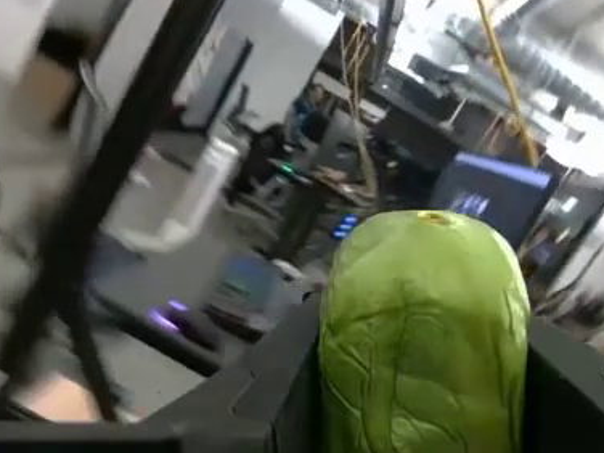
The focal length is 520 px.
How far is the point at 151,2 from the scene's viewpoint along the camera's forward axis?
13.316 feet

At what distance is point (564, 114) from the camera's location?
4.541m

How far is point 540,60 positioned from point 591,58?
1.515 feet

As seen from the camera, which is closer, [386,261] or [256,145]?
[386,261]

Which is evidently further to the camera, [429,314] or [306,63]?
[306,63]

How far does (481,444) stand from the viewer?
7.4cm

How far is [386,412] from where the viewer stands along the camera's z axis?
0.249 feet

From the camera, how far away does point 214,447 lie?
4.4 cm

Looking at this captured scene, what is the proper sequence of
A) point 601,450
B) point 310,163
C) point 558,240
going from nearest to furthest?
point 601,450 → point 310,163 → point 558,240

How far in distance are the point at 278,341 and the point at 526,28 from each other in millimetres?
5214

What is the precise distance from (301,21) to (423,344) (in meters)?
5.063

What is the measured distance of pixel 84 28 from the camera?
14.575 feet

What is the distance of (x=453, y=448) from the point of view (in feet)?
0.244

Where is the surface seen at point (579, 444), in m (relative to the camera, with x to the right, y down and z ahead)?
(0.037, 0.029, 0.066)

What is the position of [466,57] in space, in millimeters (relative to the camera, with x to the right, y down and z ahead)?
(1488, -1527, 4523)

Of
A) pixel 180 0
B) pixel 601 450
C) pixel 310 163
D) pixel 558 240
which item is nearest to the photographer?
pixel 601 450

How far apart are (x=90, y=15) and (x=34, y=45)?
0.524 meters

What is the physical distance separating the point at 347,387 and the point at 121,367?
2.893 feet

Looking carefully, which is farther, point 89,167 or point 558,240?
point 558,240

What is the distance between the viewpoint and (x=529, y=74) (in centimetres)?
453.0

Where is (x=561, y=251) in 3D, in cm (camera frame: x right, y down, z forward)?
(253.1, 24.5, 480.4)

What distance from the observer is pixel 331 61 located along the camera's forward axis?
479.1cm

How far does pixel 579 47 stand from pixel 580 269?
2079mm
